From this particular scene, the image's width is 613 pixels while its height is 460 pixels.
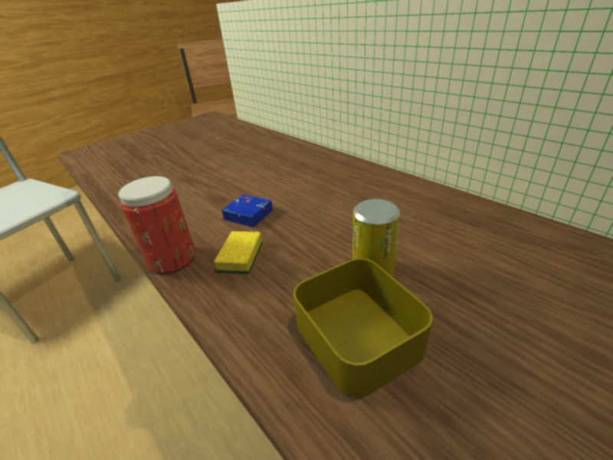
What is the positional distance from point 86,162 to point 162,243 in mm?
742

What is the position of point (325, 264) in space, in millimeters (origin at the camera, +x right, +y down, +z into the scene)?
(32, 59, 575)

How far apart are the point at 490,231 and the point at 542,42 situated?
368 millimetres

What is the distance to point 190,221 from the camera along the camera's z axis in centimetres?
72.4

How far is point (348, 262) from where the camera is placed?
0.478m

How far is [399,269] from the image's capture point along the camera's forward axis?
55.0 cm

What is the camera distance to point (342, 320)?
1.537ft

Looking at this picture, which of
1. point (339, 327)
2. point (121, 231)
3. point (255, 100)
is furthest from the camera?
point (255, 100)

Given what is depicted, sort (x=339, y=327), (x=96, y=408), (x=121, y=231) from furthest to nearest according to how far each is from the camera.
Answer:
(x=96, y=408)
(x=121, y=231)
(x=339, y=327)

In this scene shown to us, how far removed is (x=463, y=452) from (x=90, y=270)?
1.824 meters

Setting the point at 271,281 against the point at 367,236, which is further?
the point at 271,281

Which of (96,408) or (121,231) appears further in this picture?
(96,408)

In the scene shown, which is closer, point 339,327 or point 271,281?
point 339,327

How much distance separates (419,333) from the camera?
370 millimetres

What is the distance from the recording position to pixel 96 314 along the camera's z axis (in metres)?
1.414

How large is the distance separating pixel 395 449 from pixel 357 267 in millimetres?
227

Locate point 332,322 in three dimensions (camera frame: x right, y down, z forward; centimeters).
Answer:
(3.7, 12.9, 46.7)

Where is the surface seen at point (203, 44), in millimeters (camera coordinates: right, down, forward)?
(-711, -1277, 2303)

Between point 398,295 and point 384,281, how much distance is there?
0.028m

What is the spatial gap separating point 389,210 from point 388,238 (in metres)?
0.040

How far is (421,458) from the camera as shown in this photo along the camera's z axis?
32.6cm

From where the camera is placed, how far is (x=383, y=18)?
835 mm

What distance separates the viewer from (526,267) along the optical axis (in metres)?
0.533
